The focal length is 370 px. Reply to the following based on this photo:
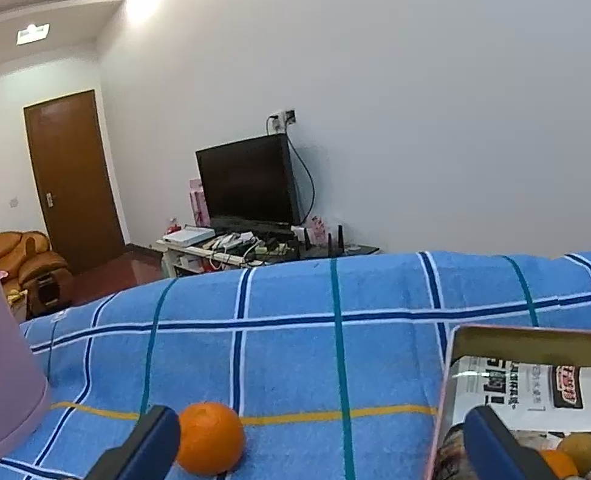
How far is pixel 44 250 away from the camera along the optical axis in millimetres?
3026

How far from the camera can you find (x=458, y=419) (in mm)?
194

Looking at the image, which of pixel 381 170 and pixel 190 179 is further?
pixel 190 179

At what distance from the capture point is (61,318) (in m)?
0.35

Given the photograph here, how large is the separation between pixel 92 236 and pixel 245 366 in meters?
4.33

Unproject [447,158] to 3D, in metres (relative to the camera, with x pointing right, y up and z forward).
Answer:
(0.543, 0.316, 1.254)

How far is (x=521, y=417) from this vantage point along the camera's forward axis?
0.18m

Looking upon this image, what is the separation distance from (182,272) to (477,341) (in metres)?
2.31

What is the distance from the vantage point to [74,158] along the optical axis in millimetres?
3688

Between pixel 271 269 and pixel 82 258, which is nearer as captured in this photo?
pixel 271 269

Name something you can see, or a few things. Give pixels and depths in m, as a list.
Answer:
- tin [573,338]: 0.190 m
- blue cloth [330,354]: 0.260 m

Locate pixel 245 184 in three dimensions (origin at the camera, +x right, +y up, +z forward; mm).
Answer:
(-261, 294, 1932)

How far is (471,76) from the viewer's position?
1.10 m

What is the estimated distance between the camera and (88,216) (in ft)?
12.66

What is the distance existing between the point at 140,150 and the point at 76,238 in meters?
1.44

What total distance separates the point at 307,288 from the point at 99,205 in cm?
433.6

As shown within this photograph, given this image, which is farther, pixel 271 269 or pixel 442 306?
pixel 271 269

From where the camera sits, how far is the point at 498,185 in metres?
1.14
